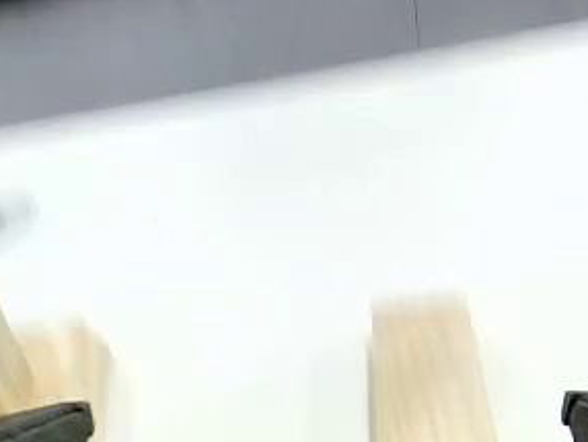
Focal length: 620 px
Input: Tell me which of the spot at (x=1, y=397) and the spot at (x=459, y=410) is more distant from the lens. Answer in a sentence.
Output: Comparing how far the spot at (x=1, y=397) and the spot at (x=459, y=410) are from the camera, the farther is the spot at (x=1, y=397).
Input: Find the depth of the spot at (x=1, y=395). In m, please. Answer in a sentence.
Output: Looking through the camera, the spot at (x=1, y=395) is about 0.240 m away.
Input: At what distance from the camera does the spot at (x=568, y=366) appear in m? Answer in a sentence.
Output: The spot at (x=568, y=366) appears at a camera distance of 0.204 m.
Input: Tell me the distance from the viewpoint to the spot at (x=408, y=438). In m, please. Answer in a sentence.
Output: The spot at (x=408, y=438) sits 0.186 m from the camera.
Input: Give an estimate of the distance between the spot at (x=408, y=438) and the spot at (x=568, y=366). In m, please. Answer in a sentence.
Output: The Euclidean distance from the spot at (x=408, y=438) to the spot at (x=568, y=366) measures 0.064 m.
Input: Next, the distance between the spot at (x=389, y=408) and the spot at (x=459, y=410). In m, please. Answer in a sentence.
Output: The spot at (x=389, y=408) and the spot at (x=459, y=410) are 0.023 m apart.
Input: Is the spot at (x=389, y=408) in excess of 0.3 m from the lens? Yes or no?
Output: no
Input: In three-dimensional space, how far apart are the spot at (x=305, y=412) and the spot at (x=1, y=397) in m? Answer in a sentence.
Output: The spot at (x=305, y=412) and the spot at (x=1, y=397) are 0.117 m apart.
